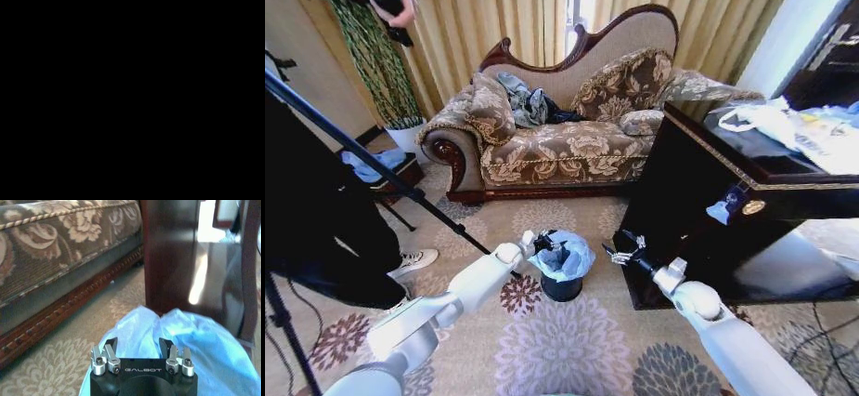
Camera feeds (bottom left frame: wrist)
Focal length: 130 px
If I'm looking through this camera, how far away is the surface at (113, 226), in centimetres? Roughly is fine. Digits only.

77

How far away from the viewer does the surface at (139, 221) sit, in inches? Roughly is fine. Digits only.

40

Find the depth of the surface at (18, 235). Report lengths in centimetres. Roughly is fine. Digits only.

43

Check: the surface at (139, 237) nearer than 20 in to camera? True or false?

false

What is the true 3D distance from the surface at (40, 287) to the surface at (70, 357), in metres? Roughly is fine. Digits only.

0.26

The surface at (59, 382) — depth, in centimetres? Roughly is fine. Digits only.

52

